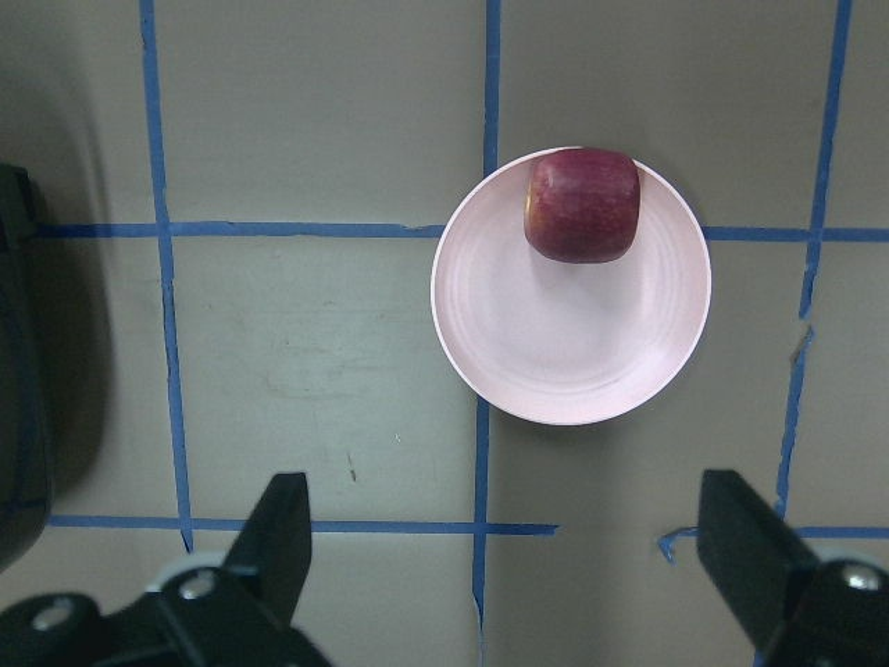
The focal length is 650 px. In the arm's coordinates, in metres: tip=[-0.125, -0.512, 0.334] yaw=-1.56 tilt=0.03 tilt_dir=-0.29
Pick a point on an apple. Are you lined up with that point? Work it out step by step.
Apple: at (581, 204)
Spot straight below the gripper: (478, 306)
Gap right in the image: about 0.062 m
Gap up in the image: about 0.070 m
Image right, in the arm's axes = (cos(yaw), sin(yaw)) = (cos(-1.56), sin(-1.56)) = (0.011, -1.000)
Image up, in the arm's axes = (-sin(yaw), cos(yaw)) = (1.000, 0.011)
Move = gap right * image right + gap up * image up = 0.062 * (0.011, -1.000) + 0.070 * (1.000, 0.011) = (0.071, -0.061) m
Target = tip + move = (-0.125, -0.512) + (0.071, -0.061) = (-0.054, -0.573) m
Length of the move = sqrt(0.071^2 + (-0.061)^2) = 0.094 m
Lined up (within 0.02 m)? 0.094 >= 0.02, so no
